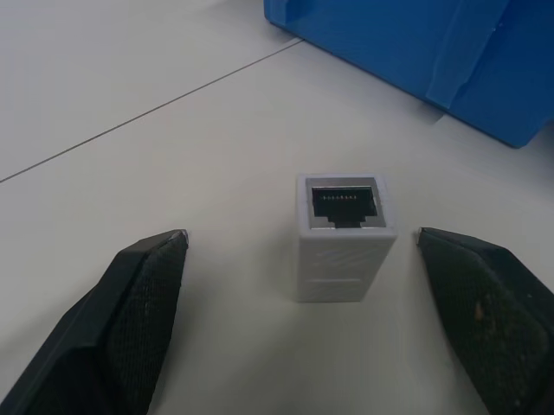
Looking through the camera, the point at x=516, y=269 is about 6.7 cm away.
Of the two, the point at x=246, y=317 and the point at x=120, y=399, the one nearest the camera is the point at x=120, y=399.
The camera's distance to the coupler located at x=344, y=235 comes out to 7.3 cm.
